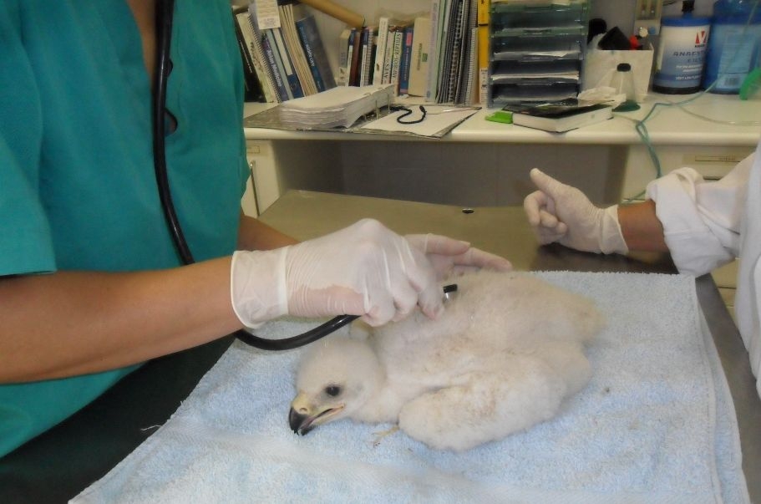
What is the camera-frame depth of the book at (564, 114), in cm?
181.2
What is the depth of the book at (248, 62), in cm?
232.8
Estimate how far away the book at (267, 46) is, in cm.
229.7
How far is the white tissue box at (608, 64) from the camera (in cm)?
202.5
